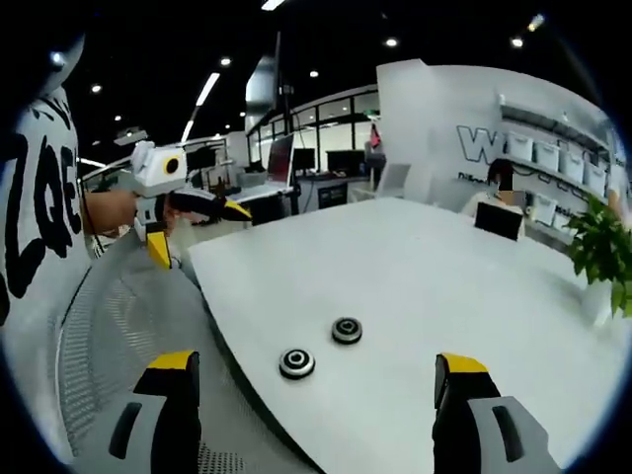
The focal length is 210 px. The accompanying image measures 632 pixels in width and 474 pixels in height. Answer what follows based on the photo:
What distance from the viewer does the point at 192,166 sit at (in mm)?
2909

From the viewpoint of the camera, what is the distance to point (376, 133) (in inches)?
88.44

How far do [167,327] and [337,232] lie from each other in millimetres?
547

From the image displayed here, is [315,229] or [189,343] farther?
[315,229]

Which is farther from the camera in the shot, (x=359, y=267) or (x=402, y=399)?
(x=359, y=267)

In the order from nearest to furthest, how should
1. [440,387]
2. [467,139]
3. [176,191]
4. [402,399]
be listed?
[440,387] < [402,399] < [176,191] < [467,139]

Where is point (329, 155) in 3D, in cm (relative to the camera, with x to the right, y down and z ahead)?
(20.5, -169.6, 340.7)

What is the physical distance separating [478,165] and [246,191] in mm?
2346

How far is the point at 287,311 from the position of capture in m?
0.336

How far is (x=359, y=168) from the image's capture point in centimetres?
271.0

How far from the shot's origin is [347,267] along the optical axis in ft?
1.533

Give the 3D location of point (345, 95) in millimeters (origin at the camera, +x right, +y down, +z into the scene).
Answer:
(463, -2642, 2785)

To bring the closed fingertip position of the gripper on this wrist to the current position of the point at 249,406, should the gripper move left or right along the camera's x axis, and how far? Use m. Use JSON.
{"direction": "left", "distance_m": 0.084}

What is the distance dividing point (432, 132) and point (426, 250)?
222.7 cm

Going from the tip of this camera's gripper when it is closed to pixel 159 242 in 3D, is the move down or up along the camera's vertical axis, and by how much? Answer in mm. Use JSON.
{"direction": "up", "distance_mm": 73}

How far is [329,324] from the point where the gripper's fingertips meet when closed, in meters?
0.188

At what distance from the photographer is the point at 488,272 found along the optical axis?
412 millimetres

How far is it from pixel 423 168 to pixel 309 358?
8.559 feet

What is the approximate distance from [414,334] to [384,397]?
0.387ft

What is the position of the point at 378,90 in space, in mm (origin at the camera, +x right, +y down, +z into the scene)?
(833, -2207, 2139)

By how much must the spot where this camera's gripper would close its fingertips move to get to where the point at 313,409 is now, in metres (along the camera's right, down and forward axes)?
(-0.009, 0.110, 0.056)

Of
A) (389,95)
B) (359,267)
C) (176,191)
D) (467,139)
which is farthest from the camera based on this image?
(389,95)

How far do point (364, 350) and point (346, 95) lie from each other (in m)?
3.747

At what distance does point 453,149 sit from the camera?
1.812 meters

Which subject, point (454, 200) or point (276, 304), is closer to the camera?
point (276, 304)

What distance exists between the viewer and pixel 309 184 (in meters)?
2.186

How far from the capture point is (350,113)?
122.91 inches
